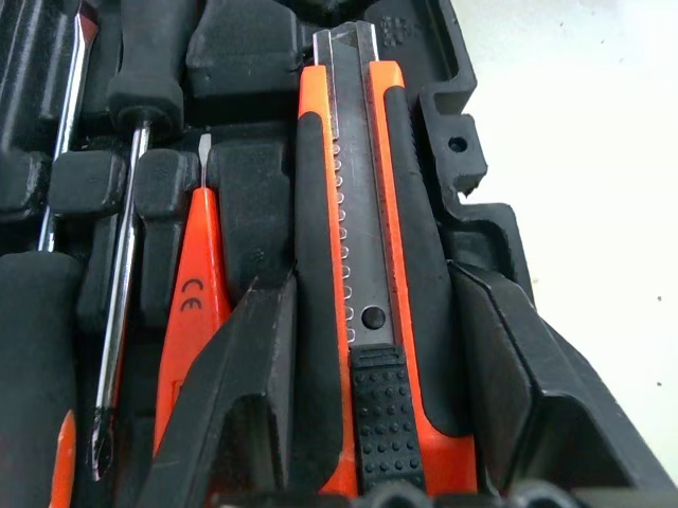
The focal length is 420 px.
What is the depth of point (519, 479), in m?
0.07
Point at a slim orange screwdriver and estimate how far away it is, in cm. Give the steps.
Location: (201, 307)
Opposite edges: (174, 292), (228, 302)
Size in pixels = √((228 − 174)² + (302 − 292)²) = 55 px
True size ≈ 1.2 cm
Distance = focal length × true size / size in pixels = 420 × 1.2 / 55 = 9.2 cm
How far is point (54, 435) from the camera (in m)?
0.09
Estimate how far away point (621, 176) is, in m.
0.13
